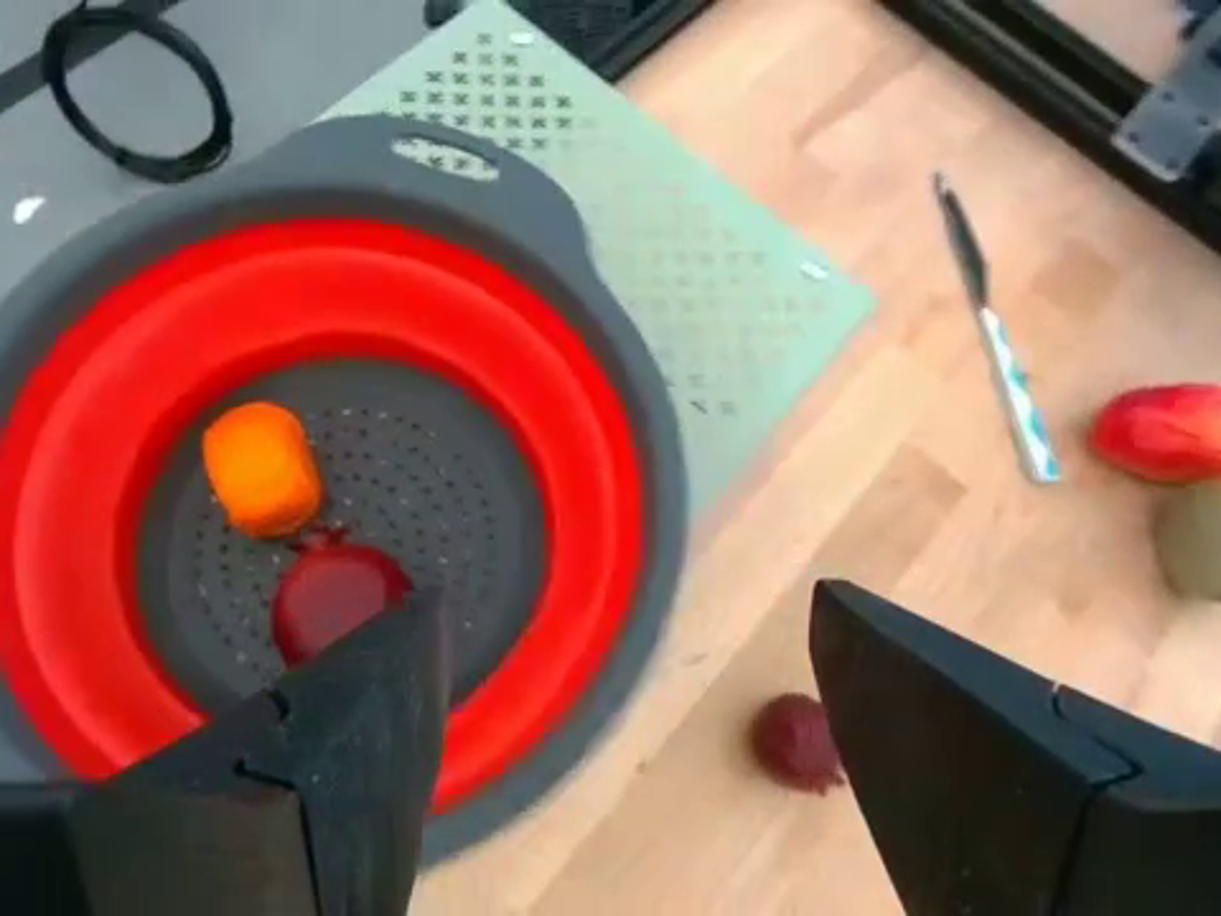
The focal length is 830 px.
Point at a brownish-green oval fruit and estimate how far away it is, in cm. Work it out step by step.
Position in the image: (1214, 525)
Endpoints: (1215, 482), (1215, 599)
Apparent size = 599 − 482 = 117 px
Actual size ≈ 6.8 cm
Depth = focal length × actual size / apparent size = 830 × 6.8 / 117 = 48.2 cm
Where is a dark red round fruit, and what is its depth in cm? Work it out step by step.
Position in the image: (794, 751)
Endpoints: (780, 699), (806, 789)
Apparent size = √((806 − 780)² + (789 − 699)²) = 94 px
Actual size ≈ 4.5 cm
Depth = focal length × actual size / apparent size = 830 × 4.5 / 94 = 39.7 cm
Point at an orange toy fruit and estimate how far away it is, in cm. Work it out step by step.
Position in the image: (258, 454)
Endpoints: (238, 408), (285, 532)
Apparent size = √((285 − 238)² + (532 − 408)²) = 133 px
Actual size ≈ 4.3 cm
Depth = focal length × actual size / apparent size = 830 × 4.3 / 133 = 26.8 cm
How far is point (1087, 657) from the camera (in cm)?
47.4
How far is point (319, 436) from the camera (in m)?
0.30
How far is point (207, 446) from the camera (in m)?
0.26
